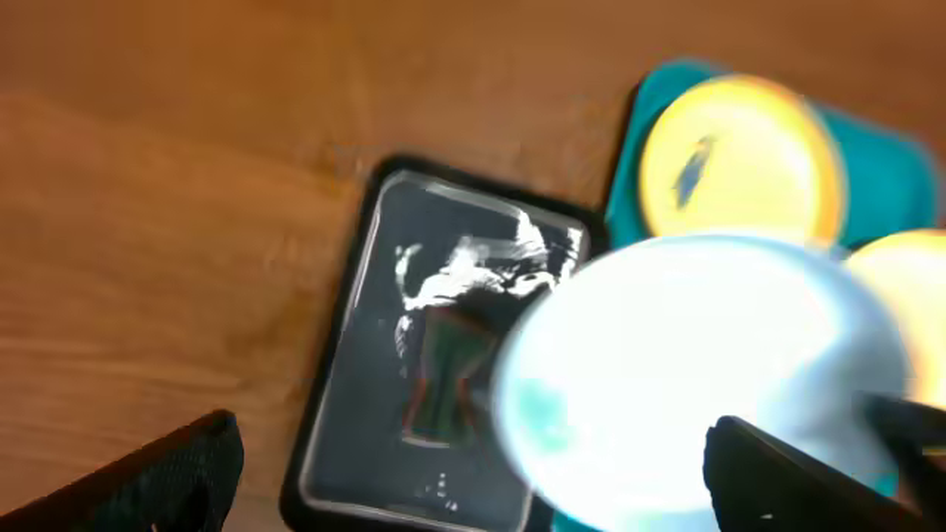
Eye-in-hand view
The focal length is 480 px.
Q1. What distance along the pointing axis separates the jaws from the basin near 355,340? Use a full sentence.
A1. To be level with the basin near 355,340, the gripper must still advance 226 millimeters.

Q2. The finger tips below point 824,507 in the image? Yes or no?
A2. No.

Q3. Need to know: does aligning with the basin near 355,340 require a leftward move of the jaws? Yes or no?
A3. Yes

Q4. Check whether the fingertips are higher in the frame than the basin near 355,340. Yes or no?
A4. No.

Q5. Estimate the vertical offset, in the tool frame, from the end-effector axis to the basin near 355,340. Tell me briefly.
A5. Move the gripper 134 millimeters down.

